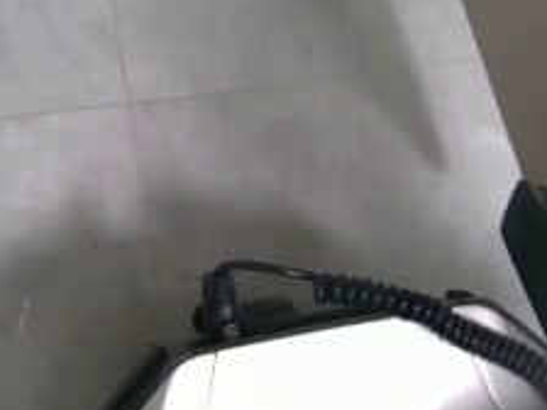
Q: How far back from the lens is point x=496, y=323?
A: 0.609 m.
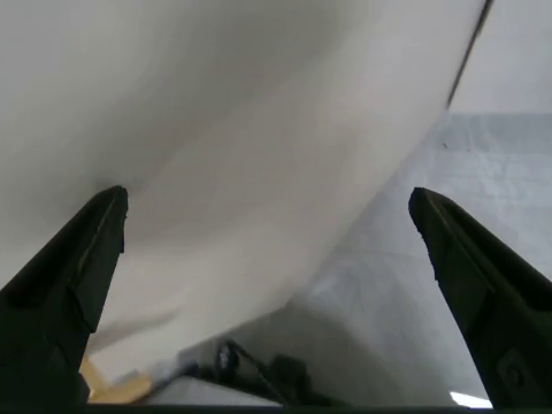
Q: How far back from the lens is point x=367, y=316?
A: 0.705 m.
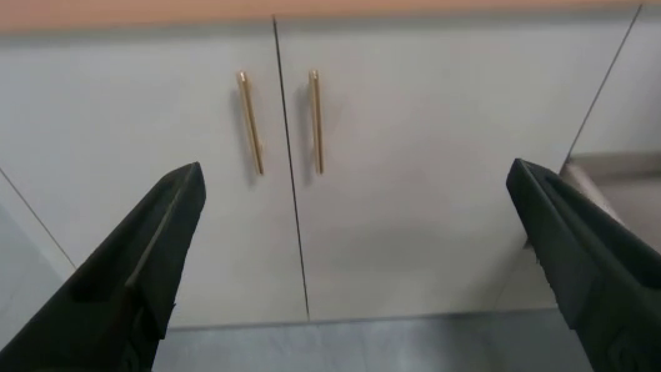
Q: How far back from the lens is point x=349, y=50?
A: 0.442 m.
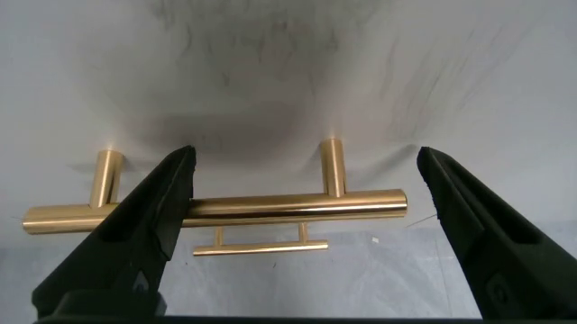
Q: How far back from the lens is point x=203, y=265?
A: 0.512 m.
